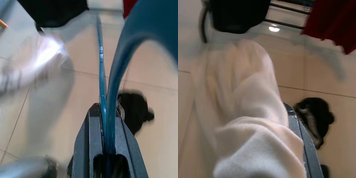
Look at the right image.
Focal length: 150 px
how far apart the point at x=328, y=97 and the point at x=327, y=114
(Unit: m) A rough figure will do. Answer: approx. 0.11 meters
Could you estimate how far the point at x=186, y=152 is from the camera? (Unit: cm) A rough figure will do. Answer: approx. 68 centimeters
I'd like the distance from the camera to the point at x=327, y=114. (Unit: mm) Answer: approx. 802 millimeters
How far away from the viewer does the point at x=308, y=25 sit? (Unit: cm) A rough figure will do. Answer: approx. 76 centimeters
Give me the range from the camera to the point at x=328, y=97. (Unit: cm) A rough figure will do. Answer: approx. 86 centimeters
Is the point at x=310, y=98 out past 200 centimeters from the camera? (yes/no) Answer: no
